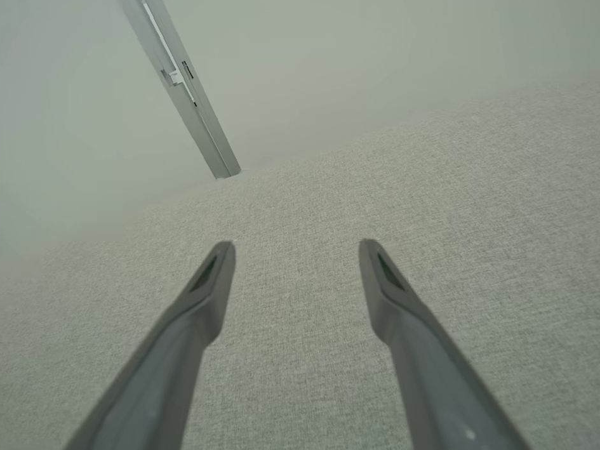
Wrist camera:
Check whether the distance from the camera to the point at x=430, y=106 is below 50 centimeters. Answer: Nope
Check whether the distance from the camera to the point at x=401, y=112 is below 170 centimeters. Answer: Yep
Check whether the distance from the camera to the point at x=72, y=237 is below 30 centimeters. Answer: Nope
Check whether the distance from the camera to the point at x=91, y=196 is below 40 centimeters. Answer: Nope
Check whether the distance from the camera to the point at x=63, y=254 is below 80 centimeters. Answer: Yep
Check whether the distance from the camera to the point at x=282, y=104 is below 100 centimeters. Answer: Yep
